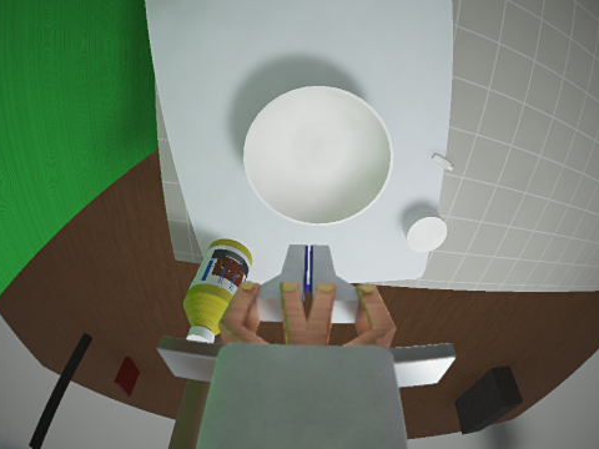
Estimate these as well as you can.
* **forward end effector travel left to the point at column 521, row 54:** 0.210 m
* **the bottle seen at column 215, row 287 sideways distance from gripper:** 0.110 m left
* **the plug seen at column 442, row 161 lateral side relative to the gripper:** right
